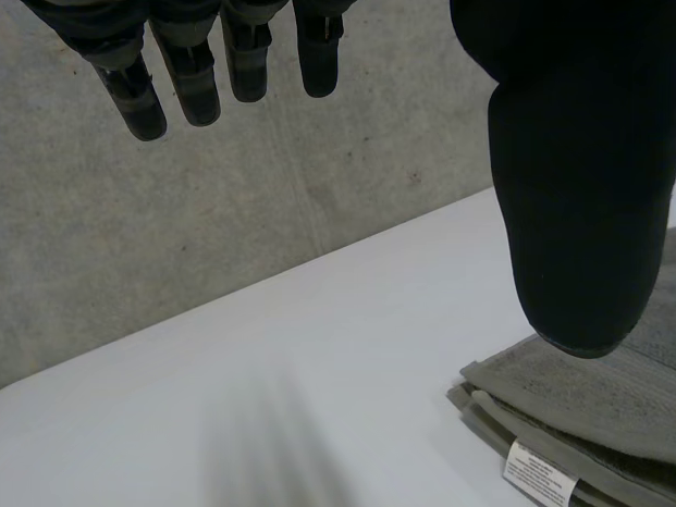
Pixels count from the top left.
Give the depth of the spot at (304, 225) relative to the camera.
A) 73.4 cm
B) 27.1 cm
C) 44.6 cm
A)
What distance separates the spot at (60, 150) from the camera?
A) 57.6 cm
B) 120.4 cm
C) 251.6 cm
A)
For the spot at (476, 100) and the spot at (235, 425), how much farther from the camera is the first?
A) 33.0 cm
B) 71.4 cm
C) 7.1 cm
D) 15.3 cm
A)
What's the distance to the spot at (275, 363) from the camera position?
A) 53.4 cm
B) 24.7 cm
C) 249.8 cm
D) 115.5 cm
A)
If you measured straight from the spot at (210, 334) to the spot at (60, 150) with a ruler, what would you get?
A) 54.8 cm
B) 92.2 cm
C) 32.5 cm
D) 19.3 cm
C)
Calculate the distance from the spot at (235, 425) to the spot at (476, 100).
A) 68.1 cm
B) 141.5 cm
C) 294.1 cm
D) 611.3 cm
A)
Which is nearer in depth, the spot at (334, 433) or the spot at (210, 334)?
A) the spot at (334, 433)
B) the spot at (210, 334)
A)
